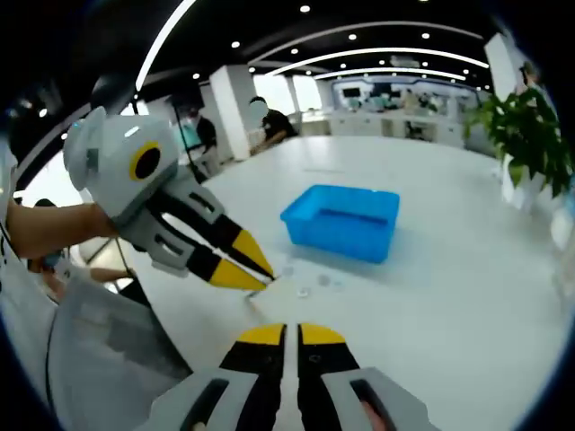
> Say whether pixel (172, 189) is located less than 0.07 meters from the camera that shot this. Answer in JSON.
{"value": false}
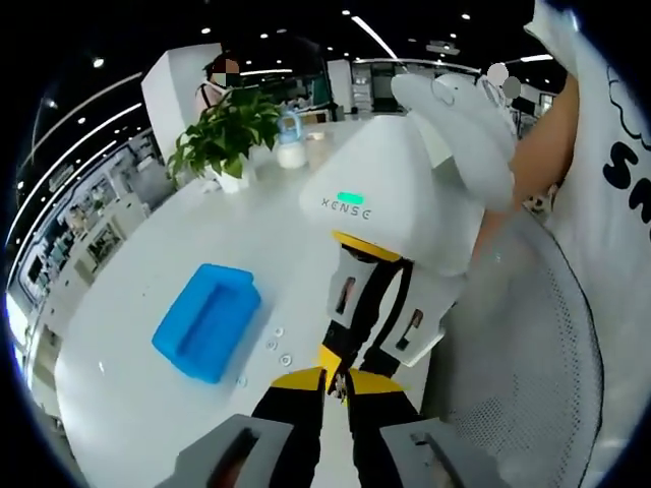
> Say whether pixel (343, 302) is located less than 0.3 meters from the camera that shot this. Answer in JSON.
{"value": true}
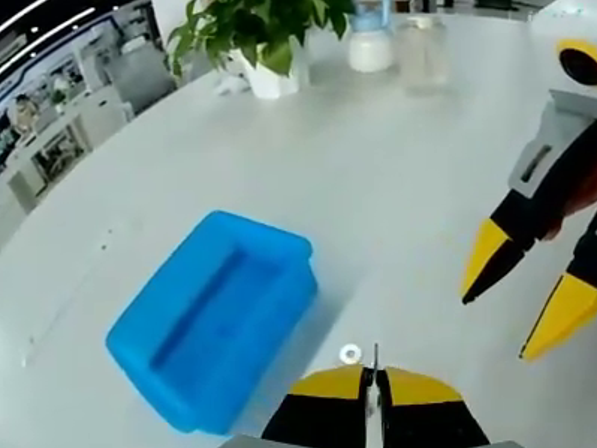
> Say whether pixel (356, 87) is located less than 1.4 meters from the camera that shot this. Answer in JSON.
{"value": true}
